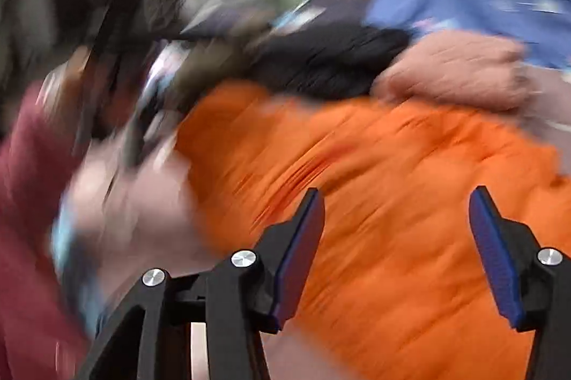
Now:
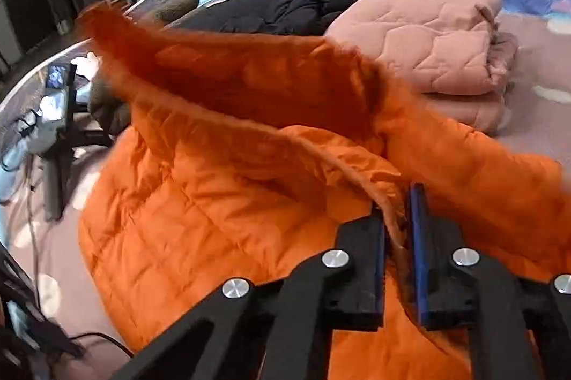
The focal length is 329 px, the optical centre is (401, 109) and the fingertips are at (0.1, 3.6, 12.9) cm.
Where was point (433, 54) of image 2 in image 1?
[474, 81]
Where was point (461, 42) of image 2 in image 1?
[494, 74]
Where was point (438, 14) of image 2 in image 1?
[477, 56]
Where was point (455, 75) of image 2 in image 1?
[488, 96]
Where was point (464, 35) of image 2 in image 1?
[496, 69]
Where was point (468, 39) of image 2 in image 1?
[499, 72]
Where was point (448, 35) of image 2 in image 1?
[485, 69]
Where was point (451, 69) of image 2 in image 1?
[486, 91]
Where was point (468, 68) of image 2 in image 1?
[497, 92]
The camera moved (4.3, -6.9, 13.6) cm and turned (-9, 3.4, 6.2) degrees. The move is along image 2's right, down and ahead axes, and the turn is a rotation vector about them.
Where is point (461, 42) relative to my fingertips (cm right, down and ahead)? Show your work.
Same point in image 1: (494, 74)
Lens distortion: small
With the camera's turn undone = (494, 74) rotated by (9, -3.4, -6.2) degrees = (469, 12)
Disparity in y = 12 − 42 = -30 px
Pixels from centre = 12 − 109 = -97 px
Depth = (focal length × move down − pixels from centre × move ahead) ÷ disparity = (329 × (-6.9) − (-97) × 13.6) ÷ (-30) = (-2270.1 − (-1319.2)) ÷ (-30) = -950.9 ÷ (-30) = 31.7 cm
Right of the camera ≈ 5.9 cm
Down from the camera ≈ -6.7 cm
Offset = (right, down, depth) − fingertips = (5.9, -6.7, 31.7) − (0.1, 3.6, 12.9) = (5.8, -10.3, 18.8) cm
Between the fingers? no
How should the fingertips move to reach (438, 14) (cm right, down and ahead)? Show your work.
Same point in image 1: (477, 56)
Lens distortion: too large to triangulate
Depth ≈ 33.8 cm
Right of the camera ≈ 4.0 cm
Down from the camera ≈ -10.1 cm
Offset = (right, down, depth) − fingertips = (4.0, -10.1, 33.8) − (0.1, 3.6, 12.9) = (3.9, -13.7, 20.9) cm
Between the fingers? no
